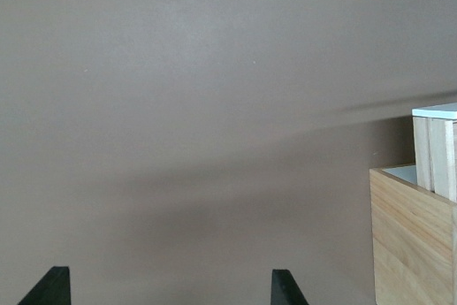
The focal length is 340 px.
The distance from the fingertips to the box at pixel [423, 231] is 0.422 m.
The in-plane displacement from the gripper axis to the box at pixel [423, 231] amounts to 0.311 m right and 0.073 m down.
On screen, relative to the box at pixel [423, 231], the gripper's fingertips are lower.
